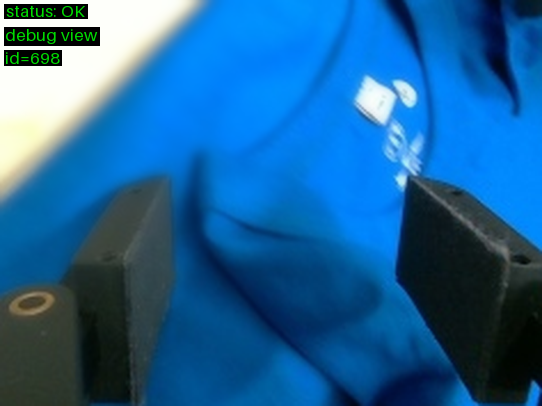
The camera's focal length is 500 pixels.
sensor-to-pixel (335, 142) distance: 156 mm.
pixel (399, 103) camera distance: 179 mm.
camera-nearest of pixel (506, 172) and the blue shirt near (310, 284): The blue shirt near (310, 284).
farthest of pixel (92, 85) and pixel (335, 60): Pixel (335, 60).
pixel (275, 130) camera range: 136 mm.
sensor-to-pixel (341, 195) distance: 151 mm.
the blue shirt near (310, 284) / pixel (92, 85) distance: 74 mm.
